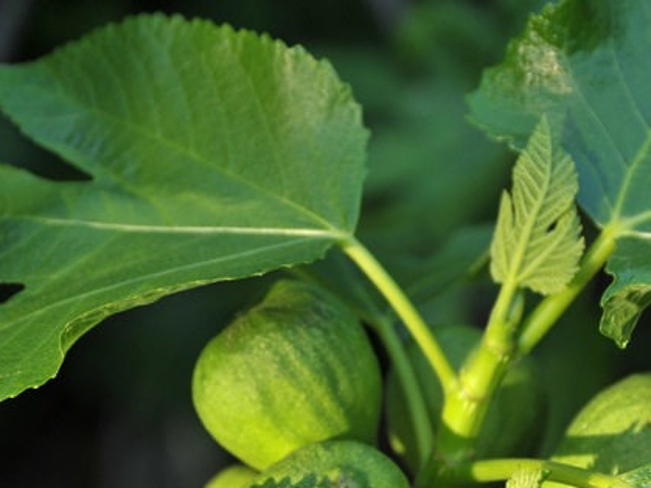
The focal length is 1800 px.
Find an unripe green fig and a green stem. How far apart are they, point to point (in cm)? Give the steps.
Unripe green fig: pixel (288, 376), depth ~ 36.3 cm
Green stem: pixel (479, 381), depth ~ 35.9 cm
Gap in the image plane ~ 3.8 cm
Depth gap = 36.3 - 35.9 = 0.4 cm
Straight-line distance = sqrt(gap in the image plane**2 + depth gap**2) = sqrt(3.8**2 + 0.4**2) = 3.8 cm
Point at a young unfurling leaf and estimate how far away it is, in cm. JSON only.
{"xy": [539, 219], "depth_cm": 34.2}
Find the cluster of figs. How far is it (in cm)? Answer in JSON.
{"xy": [342, 400], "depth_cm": 36.8}
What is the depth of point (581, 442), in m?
0.368
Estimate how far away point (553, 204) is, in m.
0.340
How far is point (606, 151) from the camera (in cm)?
37.2
